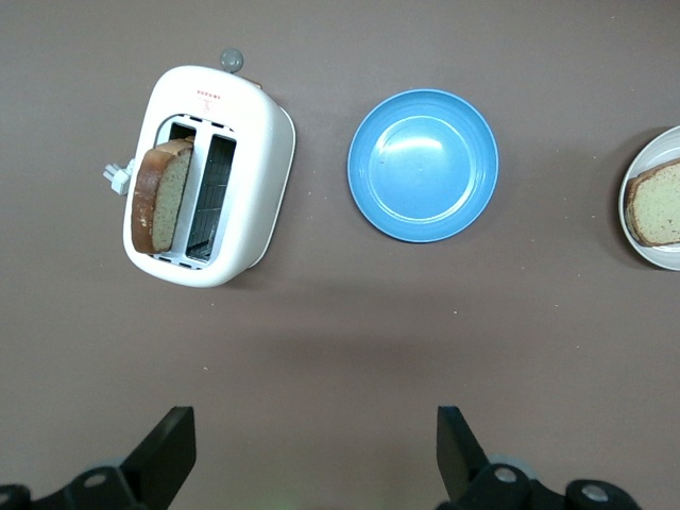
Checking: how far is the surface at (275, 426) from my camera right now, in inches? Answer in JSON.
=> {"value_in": 24.9}
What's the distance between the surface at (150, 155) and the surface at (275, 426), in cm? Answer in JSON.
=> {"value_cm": 44.9}
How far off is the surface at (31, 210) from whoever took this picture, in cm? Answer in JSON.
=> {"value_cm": 58.2}
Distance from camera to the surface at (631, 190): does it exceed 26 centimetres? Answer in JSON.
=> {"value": true}
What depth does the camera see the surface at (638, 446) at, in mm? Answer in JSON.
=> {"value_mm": 628}
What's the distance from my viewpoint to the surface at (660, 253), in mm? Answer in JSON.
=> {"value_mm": 565}
